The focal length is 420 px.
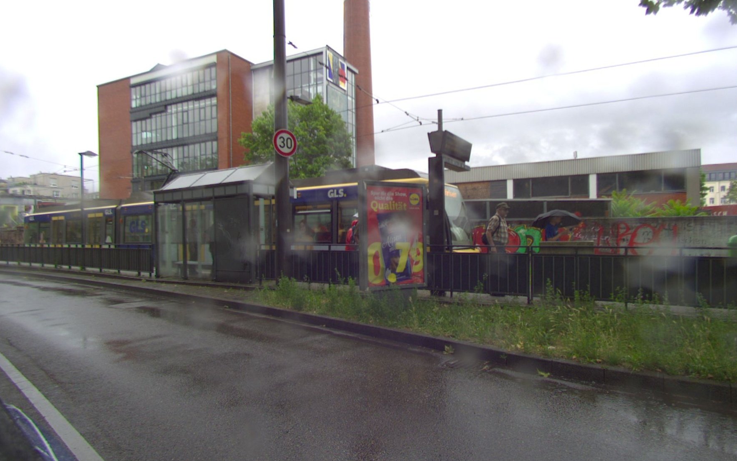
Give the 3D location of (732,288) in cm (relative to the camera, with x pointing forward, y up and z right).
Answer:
(579, -79, 512)

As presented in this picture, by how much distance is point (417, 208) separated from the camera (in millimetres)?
7581

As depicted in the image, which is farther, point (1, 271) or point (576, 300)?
point (1, 271)

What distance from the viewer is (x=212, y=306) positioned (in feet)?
30.5

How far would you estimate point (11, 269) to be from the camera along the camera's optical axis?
1994 cm

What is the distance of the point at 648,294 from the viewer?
20.4ft

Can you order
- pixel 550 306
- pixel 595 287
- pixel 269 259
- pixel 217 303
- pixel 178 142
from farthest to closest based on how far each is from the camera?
1. pixel 178 142
2. pixel 269 259
3. pixel 217 303
4. pixel 550 306
5. pixel 595 287

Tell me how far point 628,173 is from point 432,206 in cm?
1701

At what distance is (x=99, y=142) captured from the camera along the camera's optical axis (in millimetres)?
46492

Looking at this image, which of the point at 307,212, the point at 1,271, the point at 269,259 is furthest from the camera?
the point at 1,271

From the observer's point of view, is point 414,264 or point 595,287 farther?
point 414,264

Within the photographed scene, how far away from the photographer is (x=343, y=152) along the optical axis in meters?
33.7

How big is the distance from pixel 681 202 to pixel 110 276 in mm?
21132

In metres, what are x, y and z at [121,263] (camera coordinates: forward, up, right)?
(14.02, -1.08, -8.23)

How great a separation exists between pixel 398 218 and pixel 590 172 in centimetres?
1755

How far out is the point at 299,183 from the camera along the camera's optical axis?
13.4 meters

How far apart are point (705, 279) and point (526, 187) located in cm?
1732

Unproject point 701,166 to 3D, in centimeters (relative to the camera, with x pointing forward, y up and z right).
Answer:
(1908, 289, 1540)

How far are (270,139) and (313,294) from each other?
11.0 feet

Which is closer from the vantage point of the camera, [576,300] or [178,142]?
[576,300]

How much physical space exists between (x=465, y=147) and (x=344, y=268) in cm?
362

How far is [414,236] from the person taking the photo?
7.52m

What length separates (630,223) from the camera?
50.4ft
